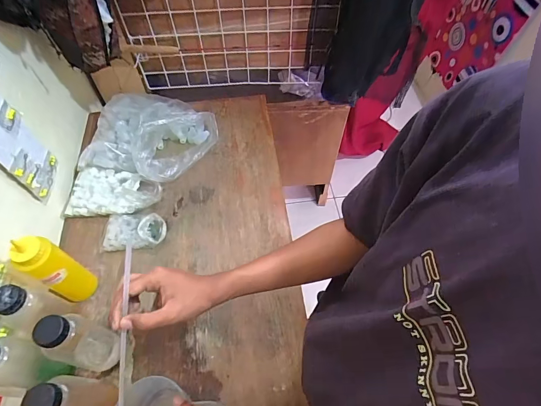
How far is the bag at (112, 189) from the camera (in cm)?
74.7
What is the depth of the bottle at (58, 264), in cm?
57.2
